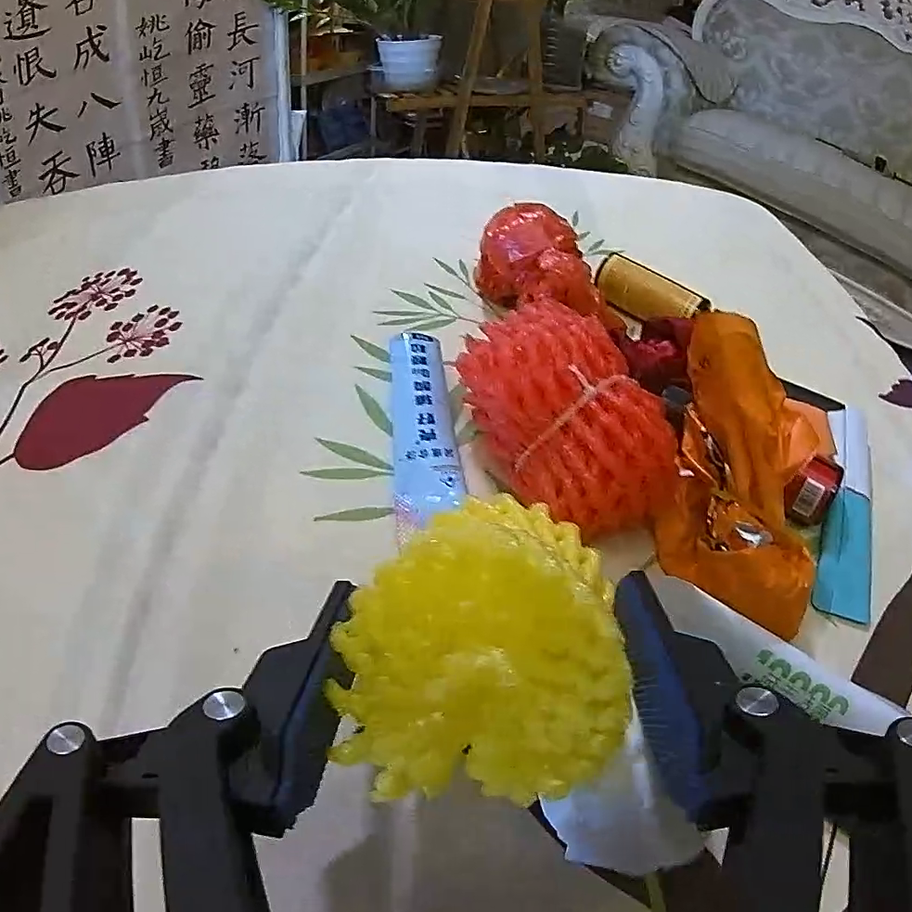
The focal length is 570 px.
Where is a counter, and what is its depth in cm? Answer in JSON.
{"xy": [110, 571], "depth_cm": 14.4}
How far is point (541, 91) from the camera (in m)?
1.199
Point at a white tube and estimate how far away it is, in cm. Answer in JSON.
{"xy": [421, 423], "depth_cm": 18.5}
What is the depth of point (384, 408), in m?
0.202
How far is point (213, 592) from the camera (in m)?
0.145
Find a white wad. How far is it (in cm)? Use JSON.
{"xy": [621, 822], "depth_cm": 8.8}
